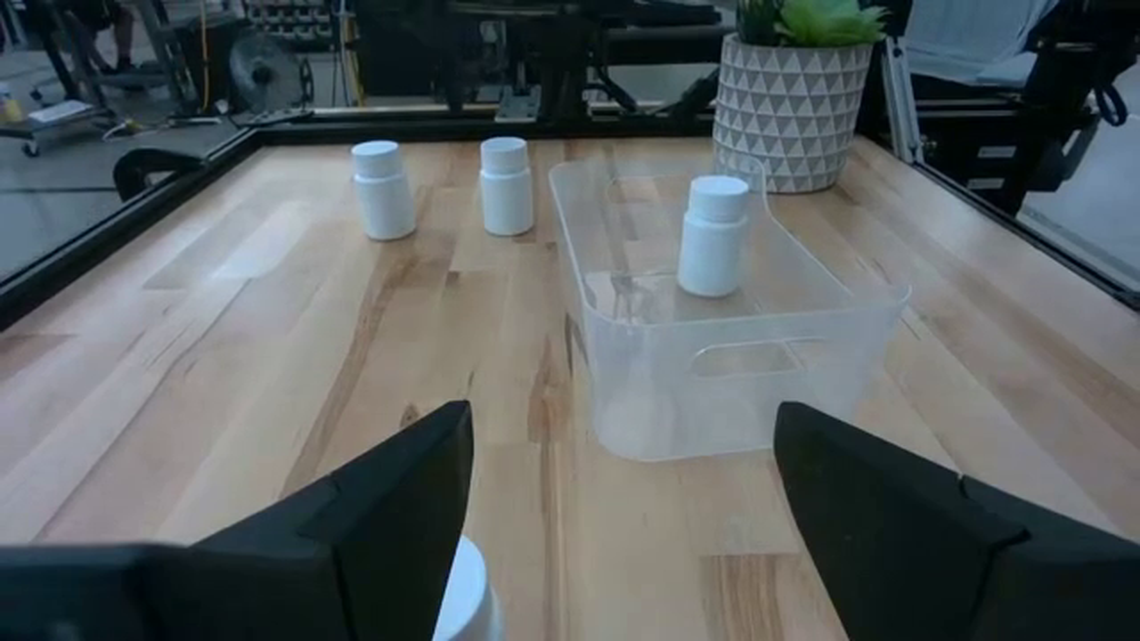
If a sonar at the camera pinged, whose echo would come back last, the potted plant or the bottle near [715, 232]? The potted plant.
In a y-up frame laid over the photo, is the y component of the offset vector from the bottle near [715, 232] toward the potted plant positive or negative? Positive.
Imagine wiping the image blank with a sideways stroke beginning at the right border. Does the potted plant vanish ahead of the centre point? Yes.
